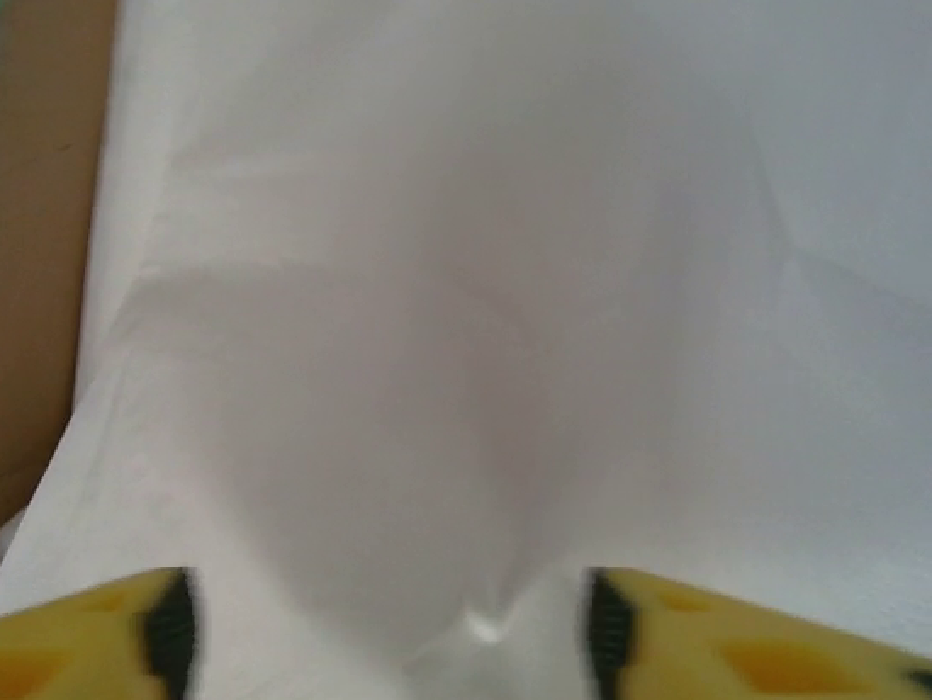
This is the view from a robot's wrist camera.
If you stood in front of the camera, facing it, which way, left or right, would you turn your head to look straight at the brown box at <34, 242>?
Answer: right
Would a gripper entering from the left border of the photo reach the brown box at <34, 242> sooner than one entering from the right border?
Answer: yes
